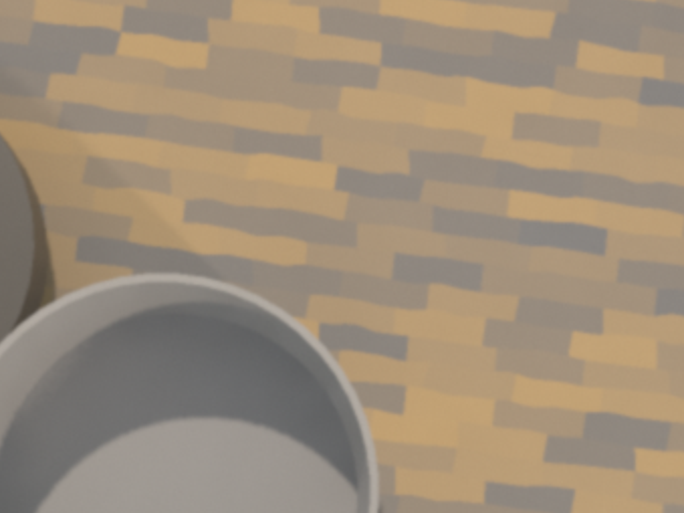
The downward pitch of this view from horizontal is 81°.
